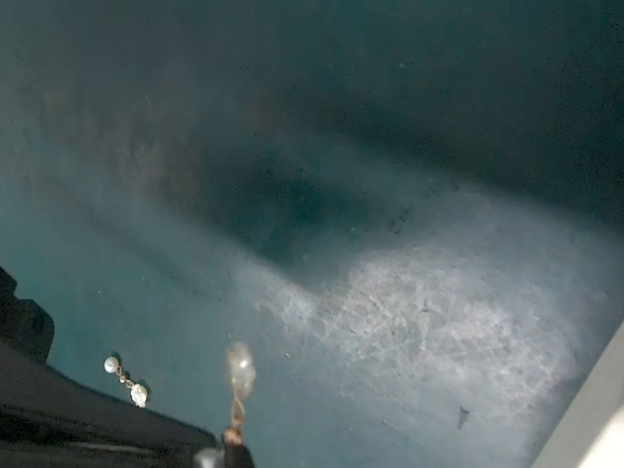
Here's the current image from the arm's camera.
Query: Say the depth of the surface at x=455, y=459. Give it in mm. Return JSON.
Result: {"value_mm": 173}
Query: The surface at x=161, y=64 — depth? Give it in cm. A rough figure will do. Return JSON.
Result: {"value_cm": 19}
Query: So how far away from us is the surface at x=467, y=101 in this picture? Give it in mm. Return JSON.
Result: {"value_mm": 146}
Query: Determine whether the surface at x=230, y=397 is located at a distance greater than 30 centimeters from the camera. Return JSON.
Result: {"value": false}
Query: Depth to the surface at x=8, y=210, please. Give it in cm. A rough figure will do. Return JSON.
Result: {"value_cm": 27}
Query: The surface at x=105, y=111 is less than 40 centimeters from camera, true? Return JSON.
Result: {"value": true}
